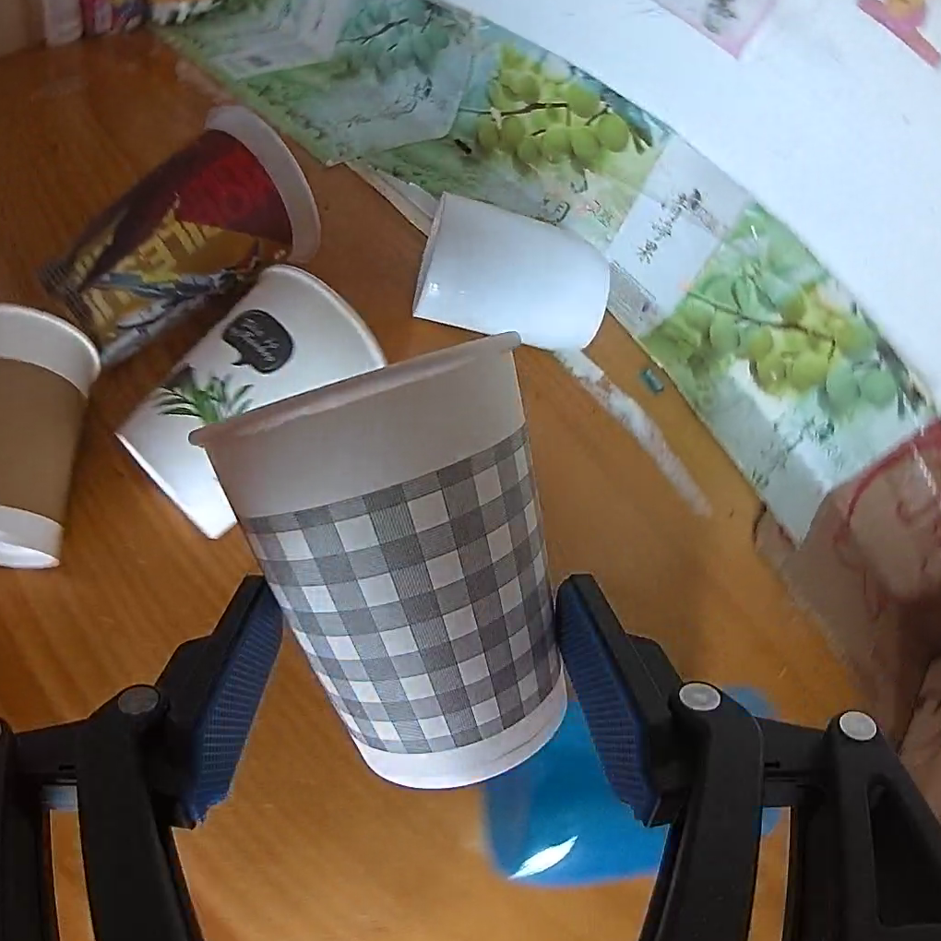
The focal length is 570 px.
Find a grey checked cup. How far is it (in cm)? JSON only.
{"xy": [414, 592], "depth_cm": 8.9}
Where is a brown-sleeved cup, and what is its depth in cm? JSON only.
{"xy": [20, 372], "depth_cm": 16.0}
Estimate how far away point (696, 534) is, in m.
0.260
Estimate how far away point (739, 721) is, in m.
0.066
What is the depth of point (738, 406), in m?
0.307
